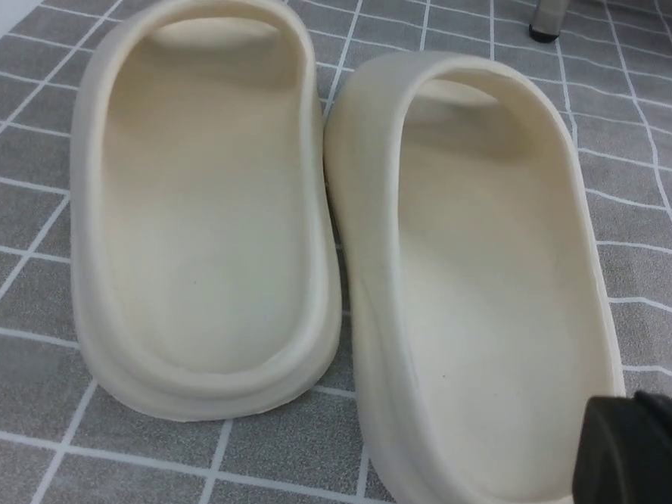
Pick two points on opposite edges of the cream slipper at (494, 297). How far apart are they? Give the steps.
Actual size ≈ 9.5 cm
Edge pixels: (352, 316), (604, 283)
Size in the image = √((604 − 352)² + (316 − 283)²) = 254 px
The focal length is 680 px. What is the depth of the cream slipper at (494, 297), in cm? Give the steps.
Depth = focal length × actual size ÷ size in the image = 680 × 9.5 ÷ 254 = 25.4 cm
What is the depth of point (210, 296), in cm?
25.0
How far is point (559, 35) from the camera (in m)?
0.498
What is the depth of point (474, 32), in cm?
47.8
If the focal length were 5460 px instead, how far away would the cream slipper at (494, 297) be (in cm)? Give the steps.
Depth = focal length × actual size ÷ size in the image = 5460 × 9.5 ÷ 254 = 204.2 cm
